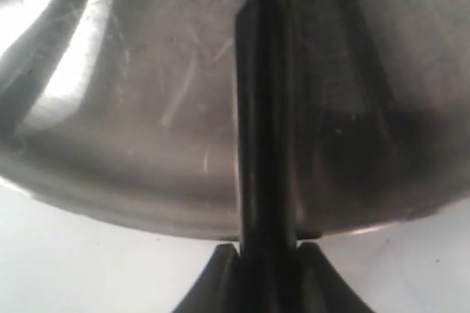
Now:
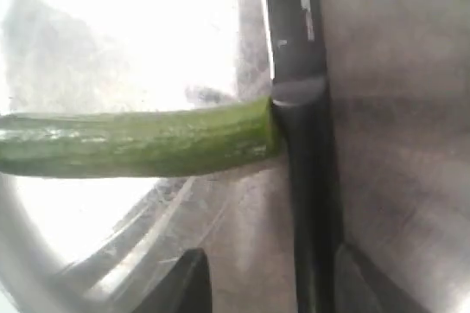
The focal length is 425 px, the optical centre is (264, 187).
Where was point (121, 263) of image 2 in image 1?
[19, 4]
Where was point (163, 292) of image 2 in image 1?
on the gripper
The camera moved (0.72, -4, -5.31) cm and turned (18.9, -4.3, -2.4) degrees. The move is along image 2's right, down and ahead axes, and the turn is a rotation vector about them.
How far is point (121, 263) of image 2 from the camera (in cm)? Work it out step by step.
In image 1: (19, 4)
Lens distortion: small
With the camera's turn undone = (19, 4) rotated by (-18.9, 4.3, 2.4) degrees = (81, 150)
Shift in y = 150 - 263 = -113 px
Pixels from centre = 150 - 187 = -37 px
Depth = (focal length × move down - pixels from centre × move ahead) / shift = (425 × (-4) - (-37) × (-5.31)) / (-113) = (-1700 - 196.47) / (-113) = -1896.47 / (-113) = 16.8 cm
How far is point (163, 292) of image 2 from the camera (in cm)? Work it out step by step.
In image 1: it moves with the camera, so can't triangulate
Depth by eye ≈ 9.7 cm
